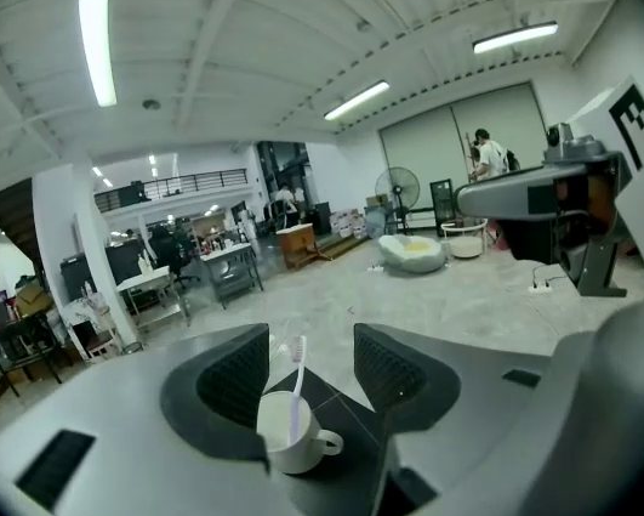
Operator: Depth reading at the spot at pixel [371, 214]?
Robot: 4.04 meters.
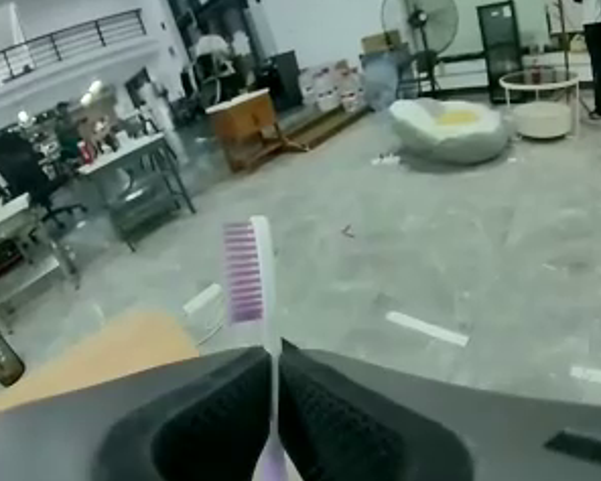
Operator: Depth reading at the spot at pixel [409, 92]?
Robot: 3.48 meters.
